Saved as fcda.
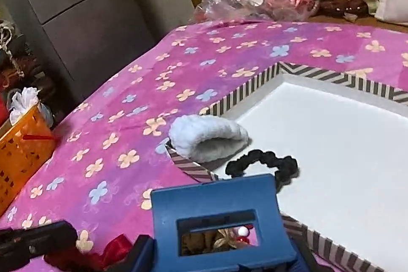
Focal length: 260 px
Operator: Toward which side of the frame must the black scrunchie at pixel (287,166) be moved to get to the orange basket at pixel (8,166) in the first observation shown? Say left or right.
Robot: Left
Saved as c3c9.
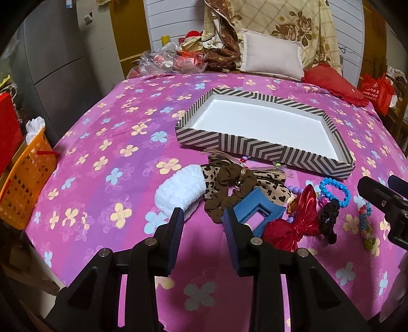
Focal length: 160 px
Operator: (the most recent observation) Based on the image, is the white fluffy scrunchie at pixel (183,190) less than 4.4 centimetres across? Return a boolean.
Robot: False
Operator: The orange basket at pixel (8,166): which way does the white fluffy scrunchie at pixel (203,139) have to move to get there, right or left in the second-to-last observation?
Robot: Left
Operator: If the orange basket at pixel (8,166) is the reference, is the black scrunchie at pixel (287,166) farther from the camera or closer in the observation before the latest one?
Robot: Closer
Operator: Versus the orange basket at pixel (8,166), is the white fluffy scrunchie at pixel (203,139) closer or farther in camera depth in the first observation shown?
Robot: Closer
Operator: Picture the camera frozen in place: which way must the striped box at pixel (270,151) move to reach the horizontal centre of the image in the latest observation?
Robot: Left
